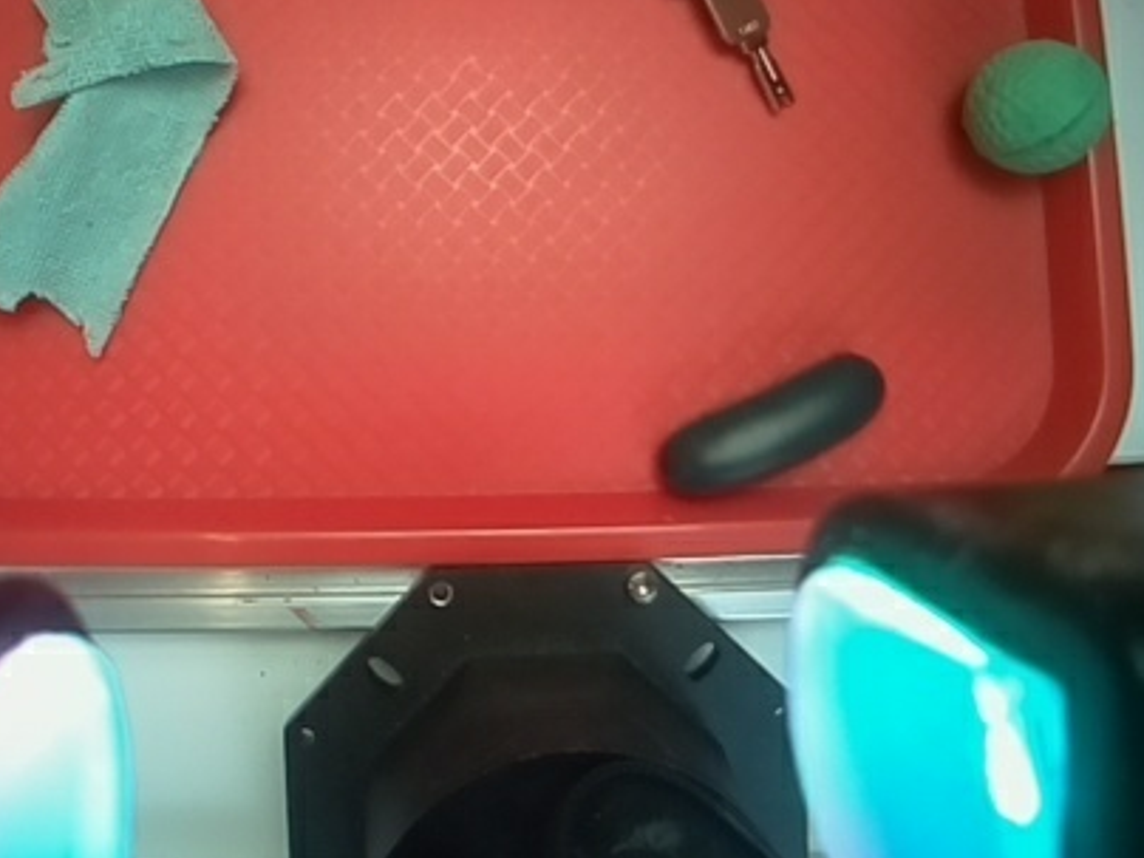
Is the pickle less broad than 0.41 in? -> No.
Which horizontal direction does the tray located at (x=454, y=477) take toward the pickle in this image, right or left? -> Right.
